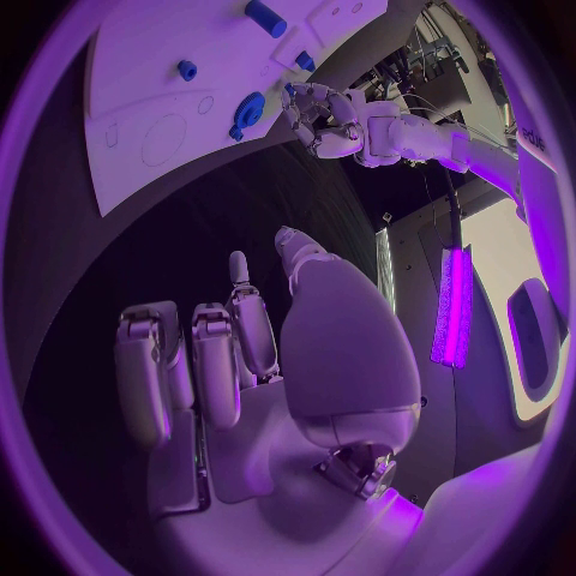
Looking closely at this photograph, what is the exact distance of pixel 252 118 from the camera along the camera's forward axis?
8.40 inches

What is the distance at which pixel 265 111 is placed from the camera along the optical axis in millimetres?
254

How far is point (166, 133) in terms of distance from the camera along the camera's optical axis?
12.4 cm

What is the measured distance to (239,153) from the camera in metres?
0.37

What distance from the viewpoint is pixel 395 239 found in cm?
246.4

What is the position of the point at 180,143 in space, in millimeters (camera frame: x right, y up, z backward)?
(-138, 155, -157)

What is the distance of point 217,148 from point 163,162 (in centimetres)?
11.7

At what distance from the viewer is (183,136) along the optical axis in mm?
150

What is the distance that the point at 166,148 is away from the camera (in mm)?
141

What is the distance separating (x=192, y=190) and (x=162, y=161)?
0.390ft

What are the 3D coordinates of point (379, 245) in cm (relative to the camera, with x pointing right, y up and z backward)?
(180.7, 63.6, -268.6)

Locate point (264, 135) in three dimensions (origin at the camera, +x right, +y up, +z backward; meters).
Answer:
(-0.050, 0.322, -0.352)

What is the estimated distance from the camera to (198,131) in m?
0.17

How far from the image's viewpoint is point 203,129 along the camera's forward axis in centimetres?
17.1
